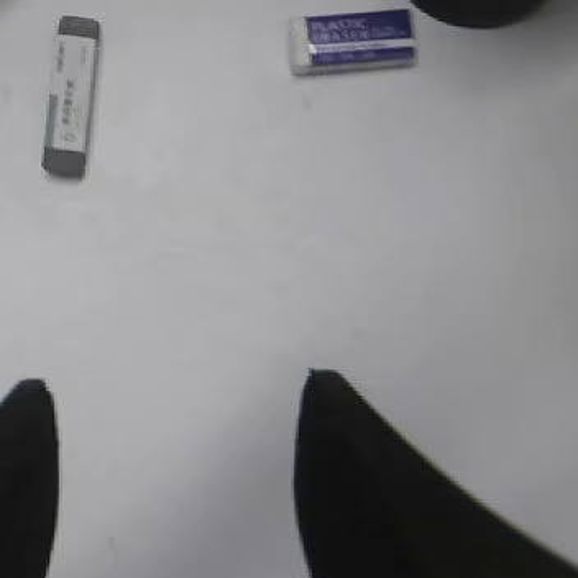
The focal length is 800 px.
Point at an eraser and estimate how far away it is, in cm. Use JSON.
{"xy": [345, 41], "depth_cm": 31.1}
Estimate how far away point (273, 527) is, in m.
0.299
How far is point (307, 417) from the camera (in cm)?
11.0
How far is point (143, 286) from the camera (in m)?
0.306
